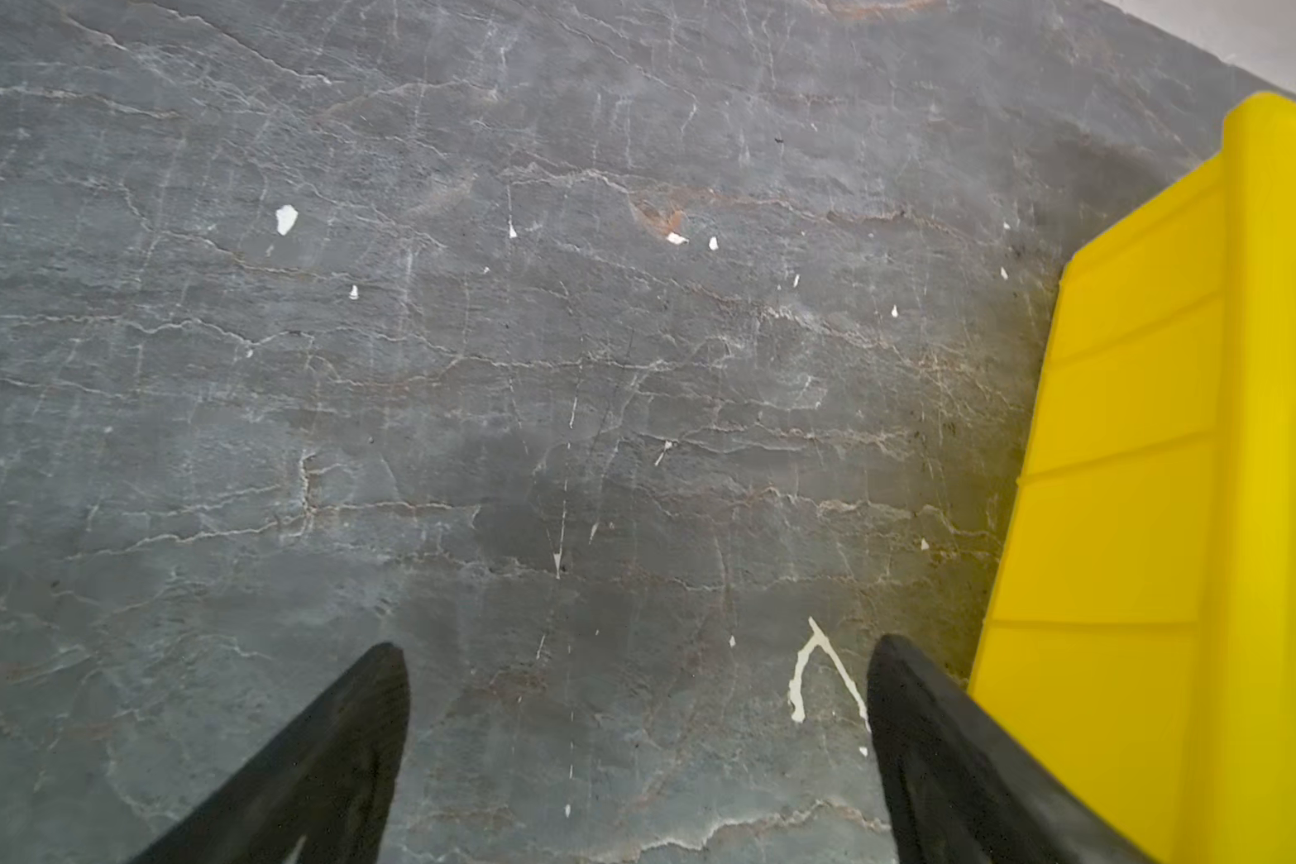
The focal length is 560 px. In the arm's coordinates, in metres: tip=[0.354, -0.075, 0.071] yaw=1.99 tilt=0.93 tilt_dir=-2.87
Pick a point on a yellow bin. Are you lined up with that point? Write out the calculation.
Yellow bin: at (1207, 664)
Spot straight below the gripper: (591, 680)
Offset right in the image ≈ 0.109 m
Offset up in the image ≈ 0.003 m
Image right, in the arm's axes = (cos(yaw), sin(yaw)) = (cos(1.99), sin(1.99)) = (-0.407, 0.913)
Image up, in the arm's axes = (-sin(yaw), cos(yaw)) = (-0.913, -0.407)
Move = offset right * image right + offset up * image up = 0.109 * (-0.407, 0.913) + 0.003 * (-0.913, -0.407) = (-0.047, 0.098) m
Goal = tip + move = (0.354, -0.075) + (-0.047, 0.098) = (0.307, 0.023) m
Length of the move = sqrt((-0.047)^2 + 0.098^2) = 0.109 m
Lined up (within 0.02 m)? 0.109 >= 0.02, so no
